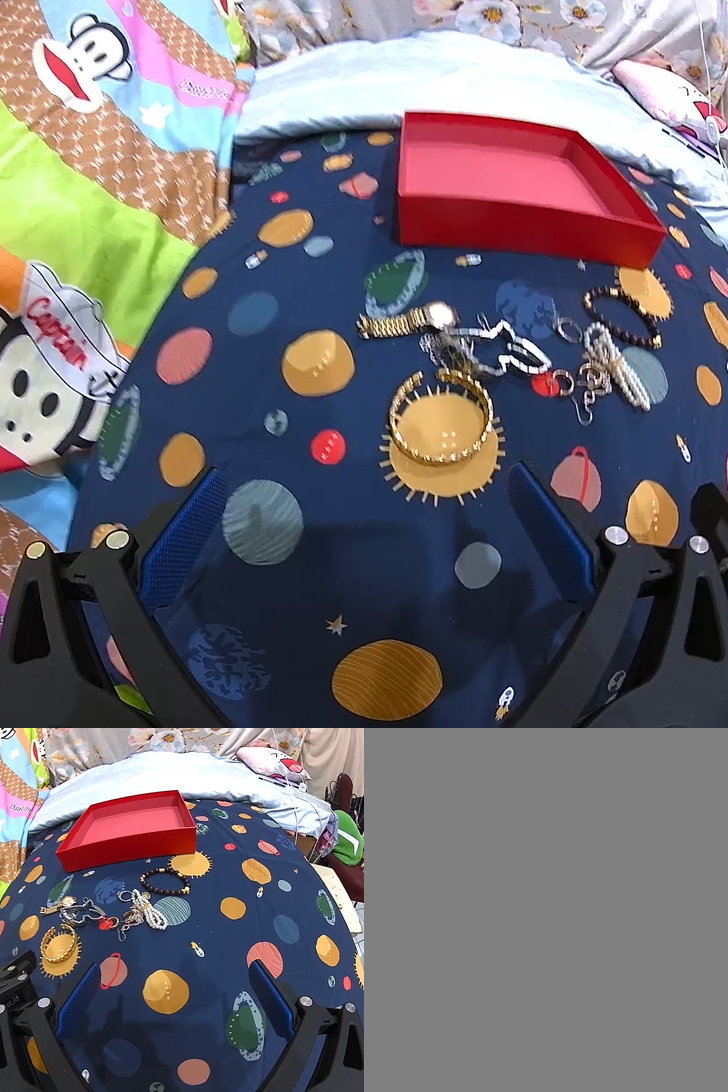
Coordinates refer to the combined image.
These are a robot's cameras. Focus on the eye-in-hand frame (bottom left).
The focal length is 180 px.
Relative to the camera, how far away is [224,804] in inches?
17.67

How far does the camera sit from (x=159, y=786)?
18.87 inches

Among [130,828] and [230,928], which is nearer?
[230,928]

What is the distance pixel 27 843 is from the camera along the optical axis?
0.407 metres

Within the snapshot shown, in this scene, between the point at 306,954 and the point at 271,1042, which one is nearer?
the point at 271,1042

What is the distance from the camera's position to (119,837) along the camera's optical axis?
0.833ft

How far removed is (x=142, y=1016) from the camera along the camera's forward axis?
15.7 centimetres

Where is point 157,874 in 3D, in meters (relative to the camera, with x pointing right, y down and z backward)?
(-0.037, -0.055, -0.275)

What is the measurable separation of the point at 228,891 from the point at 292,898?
0.103 m

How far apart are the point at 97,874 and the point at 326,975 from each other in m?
0.371

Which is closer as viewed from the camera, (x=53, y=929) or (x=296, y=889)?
(x=53, y=929)

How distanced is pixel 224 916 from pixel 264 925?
55 millimetres

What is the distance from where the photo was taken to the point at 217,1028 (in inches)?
5.82

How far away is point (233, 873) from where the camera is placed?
0.900 feet

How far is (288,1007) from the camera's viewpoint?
0.064 meters

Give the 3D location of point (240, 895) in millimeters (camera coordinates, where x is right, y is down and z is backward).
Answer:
(82, -20, -246)

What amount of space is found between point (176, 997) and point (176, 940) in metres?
0.064
